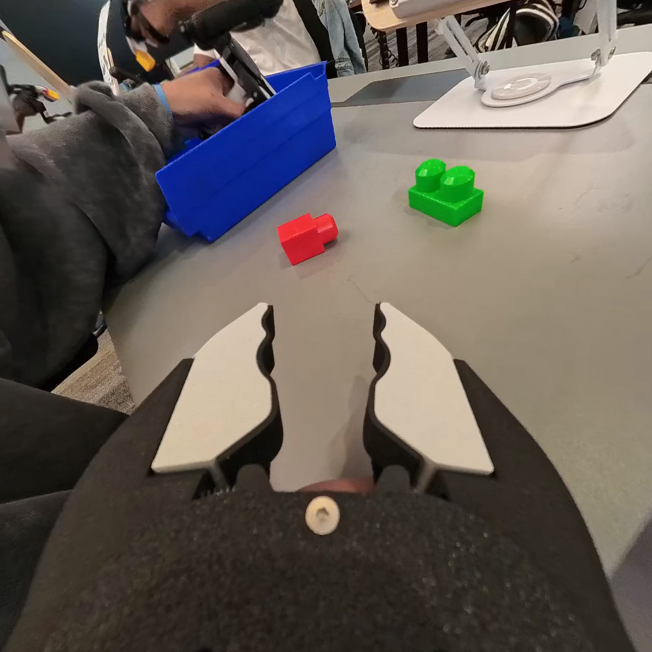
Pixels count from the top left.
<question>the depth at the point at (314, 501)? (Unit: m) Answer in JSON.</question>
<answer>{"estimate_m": 0.051}</answer>
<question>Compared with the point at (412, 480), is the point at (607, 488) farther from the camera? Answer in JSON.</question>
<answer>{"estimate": true}</answer>
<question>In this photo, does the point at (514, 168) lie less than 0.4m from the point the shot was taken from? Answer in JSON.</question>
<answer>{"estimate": true}</answer>
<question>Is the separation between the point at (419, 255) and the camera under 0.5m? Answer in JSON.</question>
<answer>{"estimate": true}</answer>
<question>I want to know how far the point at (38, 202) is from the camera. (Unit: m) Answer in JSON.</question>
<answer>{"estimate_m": 0.294}</answer>
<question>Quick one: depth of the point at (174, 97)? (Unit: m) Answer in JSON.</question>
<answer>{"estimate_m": 0.346}</answer>
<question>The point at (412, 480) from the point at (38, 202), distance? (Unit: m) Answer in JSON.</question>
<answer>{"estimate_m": 0.435}</answer>
